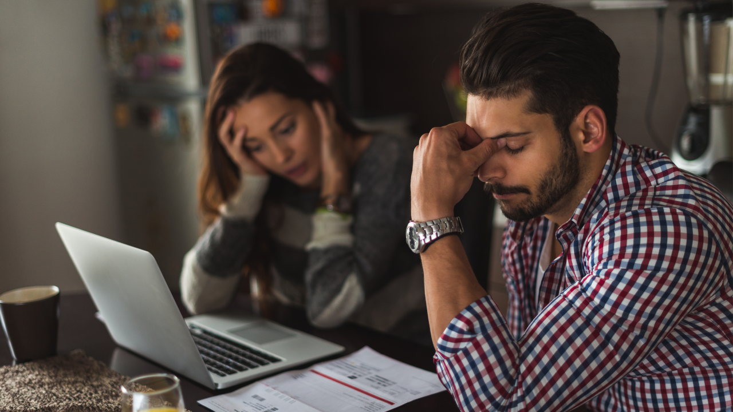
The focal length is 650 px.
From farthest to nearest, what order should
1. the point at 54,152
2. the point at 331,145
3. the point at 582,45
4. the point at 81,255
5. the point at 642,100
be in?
the point at 54,152
the point at 642,100
the point at 331,145
the point at 81,255
the point at 582,45

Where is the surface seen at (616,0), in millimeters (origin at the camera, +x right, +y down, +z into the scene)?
(814, -670, 2123)

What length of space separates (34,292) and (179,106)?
179cm

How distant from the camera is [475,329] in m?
0.80

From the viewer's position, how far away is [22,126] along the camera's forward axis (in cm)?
279

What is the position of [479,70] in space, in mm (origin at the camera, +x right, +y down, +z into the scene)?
(159, -192, 919)

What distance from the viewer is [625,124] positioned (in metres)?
2.45

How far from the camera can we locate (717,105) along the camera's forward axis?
1.69 meters

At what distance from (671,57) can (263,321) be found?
1.82 meters

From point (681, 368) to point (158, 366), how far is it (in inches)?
30.8

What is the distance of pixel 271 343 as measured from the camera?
114 centimetres

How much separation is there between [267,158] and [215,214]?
22cm

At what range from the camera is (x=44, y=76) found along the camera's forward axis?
2848 mm

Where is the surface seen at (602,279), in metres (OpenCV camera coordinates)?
(0.28, 0.09, 0.78)

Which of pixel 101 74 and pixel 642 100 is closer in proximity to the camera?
pixel 642 100

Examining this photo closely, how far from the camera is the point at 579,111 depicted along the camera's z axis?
0.90m

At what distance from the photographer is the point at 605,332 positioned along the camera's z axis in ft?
2.52

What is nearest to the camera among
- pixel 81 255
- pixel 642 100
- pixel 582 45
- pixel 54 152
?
pixel 582 45

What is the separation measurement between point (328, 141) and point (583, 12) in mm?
1424

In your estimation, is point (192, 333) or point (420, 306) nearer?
point (192, 333)

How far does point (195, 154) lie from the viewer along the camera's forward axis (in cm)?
283

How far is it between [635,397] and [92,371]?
0.81m

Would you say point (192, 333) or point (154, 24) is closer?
point (192, 333)
